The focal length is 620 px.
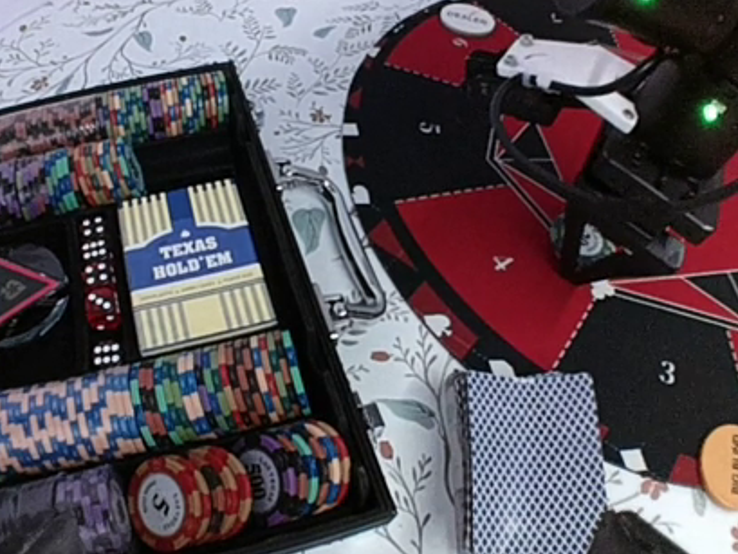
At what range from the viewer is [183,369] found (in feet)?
0.798

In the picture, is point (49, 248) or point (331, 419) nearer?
point (331, 419)

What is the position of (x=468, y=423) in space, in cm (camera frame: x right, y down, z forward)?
(4.3, 6.3, 25.8)

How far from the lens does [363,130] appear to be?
1.299ft

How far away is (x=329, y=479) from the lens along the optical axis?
0.768 ft

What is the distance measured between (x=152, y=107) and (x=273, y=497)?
0.754 ft

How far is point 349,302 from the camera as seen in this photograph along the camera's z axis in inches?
12.70

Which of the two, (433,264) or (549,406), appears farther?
(433,264)

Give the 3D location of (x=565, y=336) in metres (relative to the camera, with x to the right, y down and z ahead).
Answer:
(0.107, 0.033, 0.322)

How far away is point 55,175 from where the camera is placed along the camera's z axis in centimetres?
29.6

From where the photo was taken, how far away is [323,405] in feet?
0.832

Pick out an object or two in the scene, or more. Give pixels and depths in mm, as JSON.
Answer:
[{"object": "blue-backed card deck", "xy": [529, 464], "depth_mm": 253}]

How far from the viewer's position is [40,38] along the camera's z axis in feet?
1.416

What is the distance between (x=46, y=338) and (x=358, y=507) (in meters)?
0.177

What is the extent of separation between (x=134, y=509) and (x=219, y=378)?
2.73 inches

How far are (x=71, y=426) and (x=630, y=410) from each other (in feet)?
0.879

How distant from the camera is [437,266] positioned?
340 mm

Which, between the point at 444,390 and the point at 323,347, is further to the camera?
the point at 444,390
